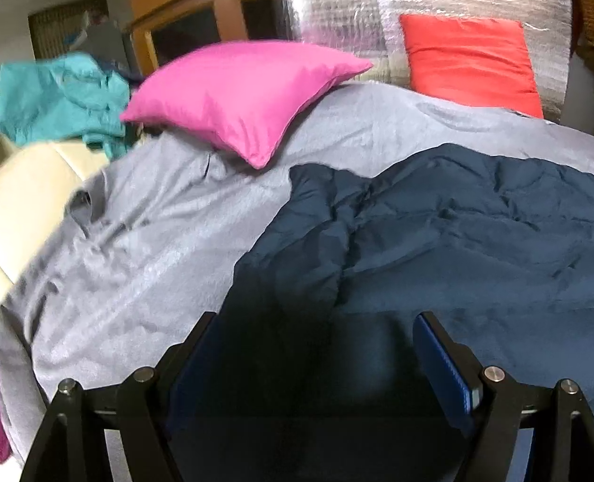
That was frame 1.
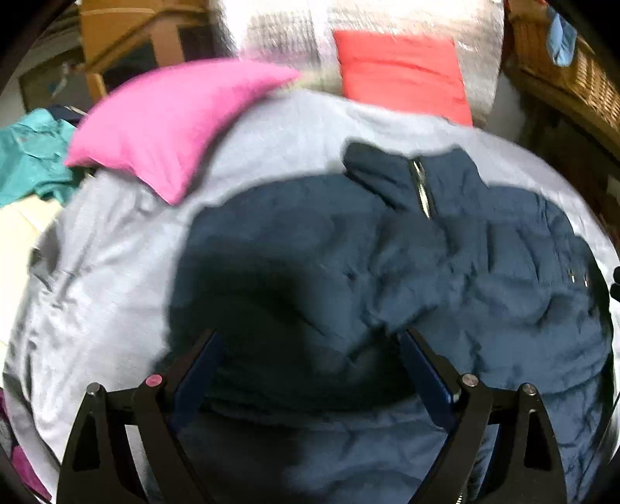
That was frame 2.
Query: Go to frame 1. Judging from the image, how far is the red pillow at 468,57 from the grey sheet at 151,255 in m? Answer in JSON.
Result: {"estimate_m": 0.868}
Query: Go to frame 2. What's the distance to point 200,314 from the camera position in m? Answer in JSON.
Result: {"estimate_m": 0.146}
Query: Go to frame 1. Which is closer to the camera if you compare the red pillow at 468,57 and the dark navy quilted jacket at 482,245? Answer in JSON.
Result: {"estimate": "dark navy quilted jacket"}
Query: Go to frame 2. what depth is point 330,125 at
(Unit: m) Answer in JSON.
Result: {"estimate_m": 0.373}
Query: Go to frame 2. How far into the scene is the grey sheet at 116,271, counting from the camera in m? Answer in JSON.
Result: {"estimate_m": 0.228}
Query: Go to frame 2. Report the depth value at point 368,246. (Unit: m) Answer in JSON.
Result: {"estimate_m": 0.168}
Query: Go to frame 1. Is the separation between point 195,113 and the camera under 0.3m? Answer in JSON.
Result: {"estimate": false}
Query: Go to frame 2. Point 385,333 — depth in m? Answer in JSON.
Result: {"estimate_m": 0.132}
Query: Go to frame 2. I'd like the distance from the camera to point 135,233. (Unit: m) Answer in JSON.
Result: {"estimate_m": 0.285}
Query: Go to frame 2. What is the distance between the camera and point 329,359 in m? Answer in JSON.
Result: {"estimate_m": 0.126}
